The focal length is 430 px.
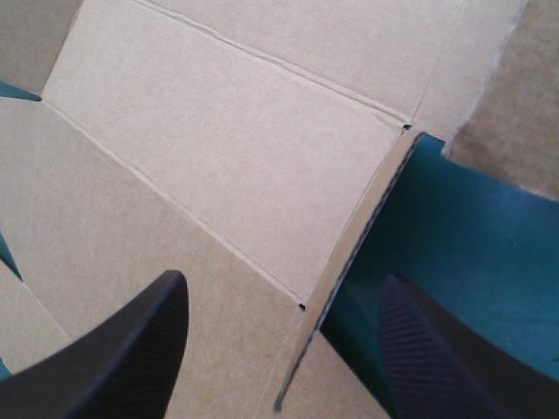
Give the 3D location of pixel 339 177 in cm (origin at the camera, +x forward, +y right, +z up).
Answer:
(21.2, 3.0, 0.6)

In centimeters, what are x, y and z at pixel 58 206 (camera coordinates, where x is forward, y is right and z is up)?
(35.7, -18.0, -1.4)

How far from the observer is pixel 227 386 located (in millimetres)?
256

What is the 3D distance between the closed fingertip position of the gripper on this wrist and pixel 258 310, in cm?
12.4

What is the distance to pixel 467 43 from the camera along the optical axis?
0.178m

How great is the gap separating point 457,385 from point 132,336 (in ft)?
0.196

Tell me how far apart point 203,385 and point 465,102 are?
0.218 metres

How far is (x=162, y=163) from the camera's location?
0.935ft

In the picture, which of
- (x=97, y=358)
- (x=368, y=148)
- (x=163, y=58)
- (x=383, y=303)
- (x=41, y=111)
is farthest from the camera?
(x=41, y=111)

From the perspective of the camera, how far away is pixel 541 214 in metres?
0.166

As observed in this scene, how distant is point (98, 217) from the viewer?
32.6cm

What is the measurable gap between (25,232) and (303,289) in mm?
290

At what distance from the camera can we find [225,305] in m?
0.255

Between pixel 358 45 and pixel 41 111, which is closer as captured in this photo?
pixel 358 45

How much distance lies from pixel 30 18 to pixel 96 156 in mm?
124

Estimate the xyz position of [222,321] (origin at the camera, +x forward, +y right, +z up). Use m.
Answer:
(0.257, -0.033, -0.079)

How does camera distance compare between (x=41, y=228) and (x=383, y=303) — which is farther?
(x=41, y=228)

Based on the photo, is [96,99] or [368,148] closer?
[368,148]

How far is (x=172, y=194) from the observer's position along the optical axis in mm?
279

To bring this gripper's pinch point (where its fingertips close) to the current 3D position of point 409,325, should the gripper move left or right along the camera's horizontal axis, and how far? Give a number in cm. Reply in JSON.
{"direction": "right", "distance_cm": 2.8}

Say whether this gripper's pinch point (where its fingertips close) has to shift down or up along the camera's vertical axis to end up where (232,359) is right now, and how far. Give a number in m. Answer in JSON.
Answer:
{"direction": "down", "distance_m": 0.067}

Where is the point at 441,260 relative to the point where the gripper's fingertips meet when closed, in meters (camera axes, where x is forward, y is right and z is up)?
(0.064, 0.069, 0.001)

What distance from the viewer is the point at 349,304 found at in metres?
0.213

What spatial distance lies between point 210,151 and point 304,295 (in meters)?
0.103

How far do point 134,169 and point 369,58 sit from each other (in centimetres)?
18.0

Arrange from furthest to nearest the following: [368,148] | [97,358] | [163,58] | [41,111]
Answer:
[41,111] > [163,58] > [368,148] > [97,358]

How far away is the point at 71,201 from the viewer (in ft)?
1.137
